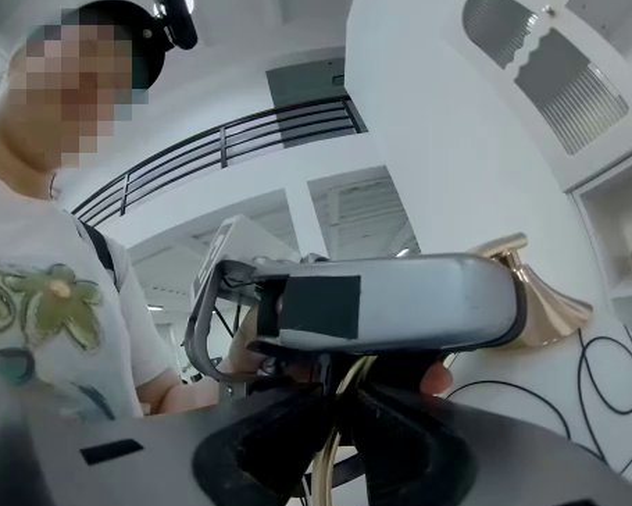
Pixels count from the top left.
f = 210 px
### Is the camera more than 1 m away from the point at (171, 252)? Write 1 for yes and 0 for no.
1

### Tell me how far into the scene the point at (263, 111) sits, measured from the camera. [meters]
2.48 m

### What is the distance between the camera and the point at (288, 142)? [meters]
2.33 m

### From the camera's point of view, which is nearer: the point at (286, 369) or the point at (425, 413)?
the point at (425, 413)

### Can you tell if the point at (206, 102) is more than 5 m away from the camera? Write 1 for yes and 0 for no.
0

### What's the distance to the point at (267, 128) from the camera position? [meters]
2.41 m

